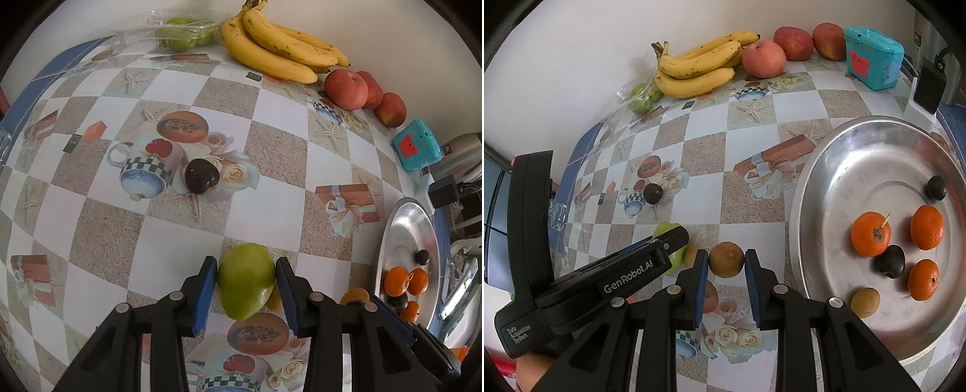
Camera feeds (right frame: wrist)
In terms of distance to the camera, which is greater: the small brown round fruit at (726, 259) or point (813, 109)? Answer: point (813, 109)
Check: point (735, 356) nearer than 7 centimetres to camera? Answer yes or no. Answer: No
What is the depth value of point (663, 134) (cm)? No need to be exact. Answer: 28
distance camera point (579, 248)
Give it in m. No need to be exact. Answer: 0.29
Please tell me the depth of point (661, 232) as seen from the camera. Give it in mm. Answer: 174
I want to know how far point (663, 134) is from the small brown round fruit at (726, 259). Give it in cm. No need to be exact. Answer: 25
